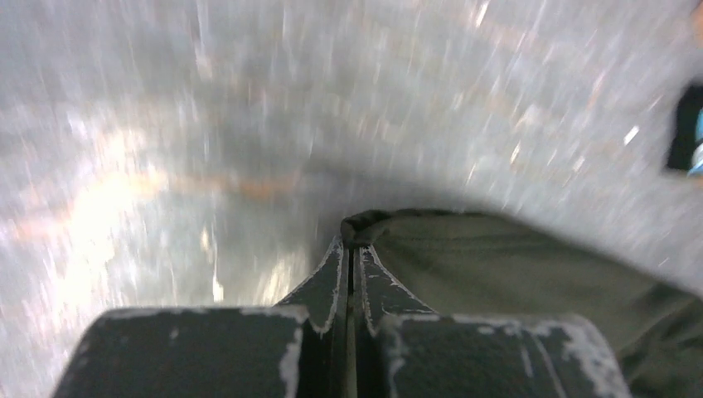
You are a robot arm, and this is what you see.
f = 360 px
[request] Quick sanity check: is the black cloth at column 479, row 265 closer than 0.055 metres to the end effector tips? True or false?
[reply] False
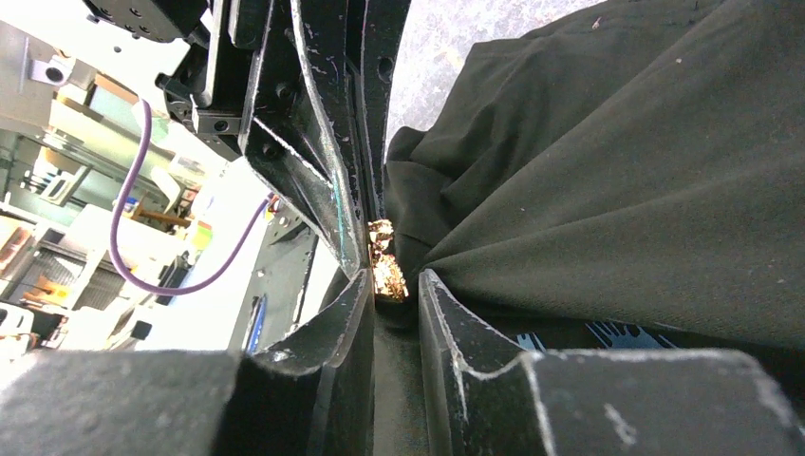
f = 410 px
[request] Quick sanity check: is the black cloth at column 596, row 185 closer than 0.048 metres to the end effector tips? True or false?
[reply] False
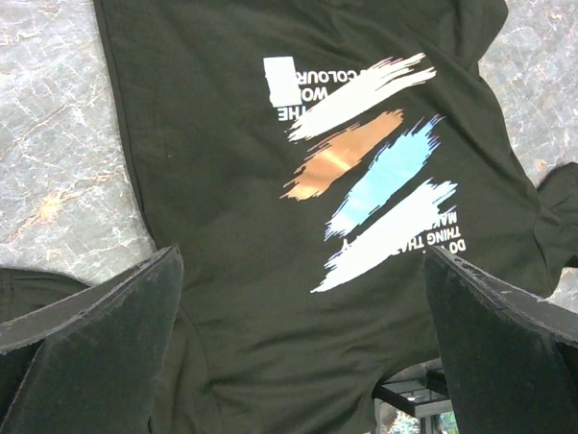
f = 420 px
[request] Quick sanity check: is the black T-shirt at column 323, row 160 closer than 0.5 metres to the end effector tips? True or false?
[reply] True
